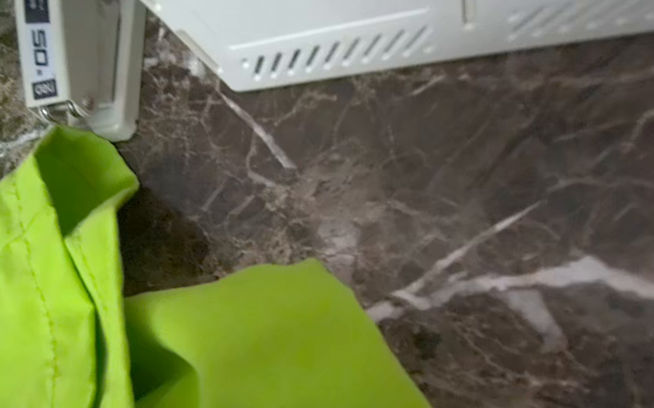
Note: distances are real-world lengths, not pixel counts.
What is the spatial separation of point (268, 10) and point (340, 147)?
4.9 cm

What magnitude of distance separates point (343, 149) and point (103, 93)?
99 millimetres

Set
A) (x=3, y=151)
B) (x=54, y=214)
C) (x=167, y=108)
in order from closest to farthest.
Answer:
(x=54, y=214) → (x=167, y=108) → (x=3, y=151)

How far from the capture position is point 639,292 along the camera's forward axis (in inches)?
5.37

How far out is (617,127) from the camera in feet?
0.482

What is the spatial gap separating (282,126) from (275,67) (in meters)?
0.020

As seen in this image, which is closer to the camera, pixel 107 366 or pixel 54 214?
pixel 107 366

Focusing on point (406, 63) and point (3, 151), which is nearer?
point (406, 63)

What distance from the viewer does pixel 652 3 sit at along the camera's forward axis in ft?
0.450

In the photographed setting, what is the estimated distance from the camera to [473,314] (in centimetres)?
14.6

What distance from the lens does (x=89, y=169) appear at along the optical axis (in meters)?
0.183

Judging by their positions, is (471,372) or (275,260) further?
(275,260)

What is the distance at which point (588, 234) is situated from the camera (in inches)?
5.62

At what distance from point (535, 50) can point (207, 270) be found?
12.5 centimetres

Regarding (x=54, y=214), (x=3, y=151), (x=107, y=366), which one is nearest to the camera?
(x=107, y=366)

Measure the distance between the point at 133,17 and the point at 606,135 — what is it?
0.175 meters

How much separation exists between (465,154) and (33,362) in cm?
15.8

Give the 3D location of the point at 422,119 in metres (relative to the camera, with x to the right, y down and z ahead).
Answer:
(0.029, -0.024, 0.163)

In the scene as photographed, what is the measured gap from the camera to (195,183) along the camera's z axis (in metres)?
0.183

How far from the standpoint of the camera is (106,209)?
155 mm

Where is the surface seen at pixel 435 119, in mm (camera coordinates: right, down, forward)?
(33, -24, 162)

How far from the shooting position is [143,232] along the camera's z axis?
18.6 cm

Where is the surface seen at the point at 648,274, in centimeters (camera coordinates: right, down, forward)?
(8.3, 1.9, 13.7)
